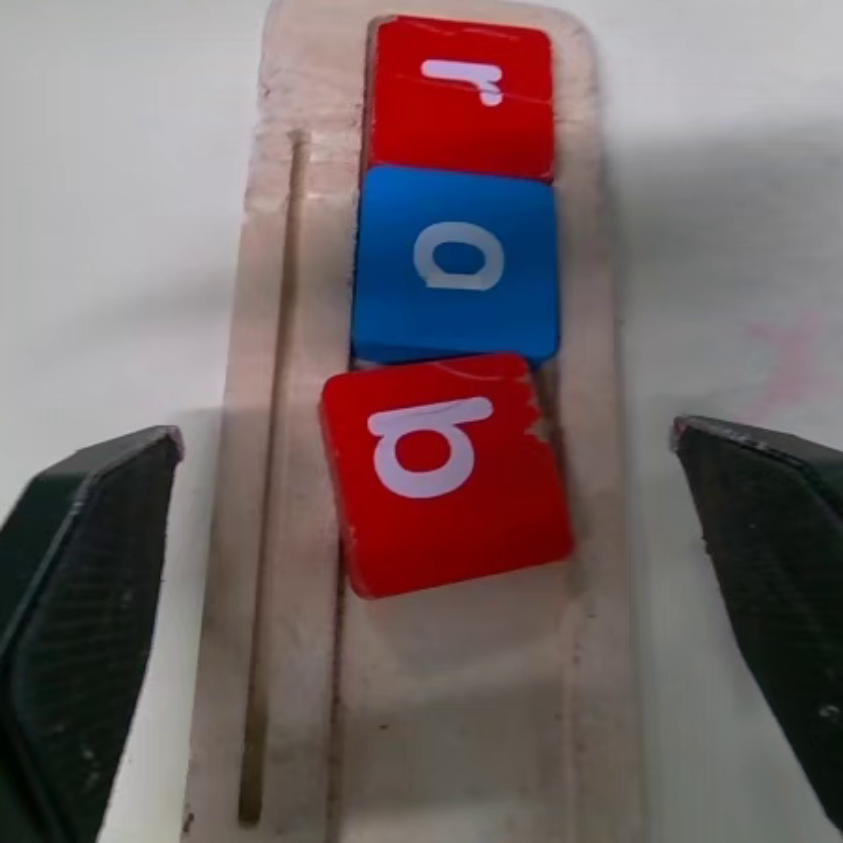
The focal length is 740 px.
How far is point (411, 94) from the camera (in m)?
0.13
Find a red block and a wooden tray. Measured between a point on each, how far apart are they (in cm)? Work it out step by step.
Red block: pixel (446, 480), depth ≈ 10.0 cm
Wooden tray: pixel (463, 713), depth ≈ 10.2 cm
Difference in the image plane ≈ 3.3 cm
Depth difference = 10.2 - 10.0 = 0.2 cm
Distance = √(difference in the image plane² + depth difference²) = √(3.3² + 0.2²) = 3.3 cm
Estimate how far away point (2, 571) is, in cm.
6.4
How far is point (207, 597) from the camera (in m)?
0.10
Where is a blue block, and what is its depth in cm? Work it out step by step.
Location: (456, 275)
Opposite edges: (358, 264), (557, 266)
Size in the image = √((557 - 358)² + (266 - 264)²) = 199 px
Actual size ≈ 3.2 cm
Distance from the camera = focal length · actual size / size in the image = 740 · 3.2 / 199 = 11.9 cm
